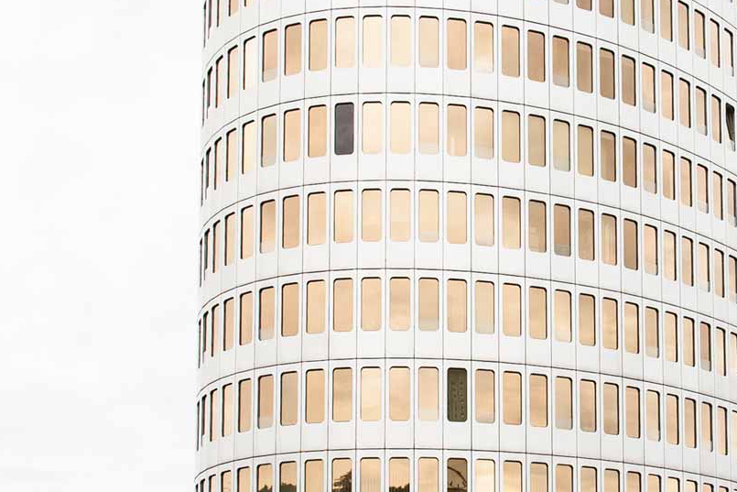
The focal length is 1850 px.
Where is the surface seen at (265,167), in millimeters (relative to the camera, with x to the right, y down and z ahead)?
(-4185, -3229, 76312)

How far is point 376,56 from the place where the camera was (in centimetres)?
7465

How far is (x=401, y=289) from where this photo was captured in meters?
73.5

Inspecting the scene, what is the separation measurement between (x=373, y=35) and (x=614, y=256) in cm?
1392

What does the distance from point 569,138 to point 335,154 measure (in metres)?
9.89

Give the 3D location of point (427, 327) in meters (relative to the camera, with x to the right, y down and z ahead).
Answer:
(2.31, 3.20, 73.46)

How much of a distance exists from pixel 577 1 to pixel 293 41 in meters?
12.2

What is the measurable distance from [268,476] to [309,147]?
43.0 feet

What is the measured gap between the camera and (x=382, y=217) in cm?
7365

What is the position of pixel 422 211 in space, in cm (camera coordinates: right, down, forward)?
(214, -138, 7383)

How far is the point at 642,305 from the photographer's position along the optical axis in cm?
7874

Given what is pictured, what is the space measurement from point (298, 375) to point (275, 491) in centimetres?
459

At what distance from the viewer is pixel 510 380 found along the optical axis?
74.2 meters

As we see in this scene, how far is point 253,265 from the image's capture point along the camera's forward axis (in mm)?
76324

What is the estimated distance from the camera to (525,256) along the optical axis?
74962 millimetres

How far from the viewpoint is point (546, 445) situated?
74.6 metres

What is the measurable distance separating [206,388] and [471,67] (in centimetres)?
1766

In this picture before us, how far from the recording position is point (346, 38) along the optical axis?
74997 mm
